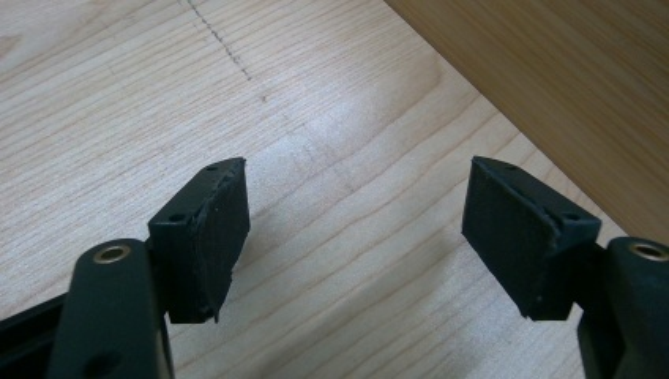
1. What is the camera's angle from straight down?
~21 deg.
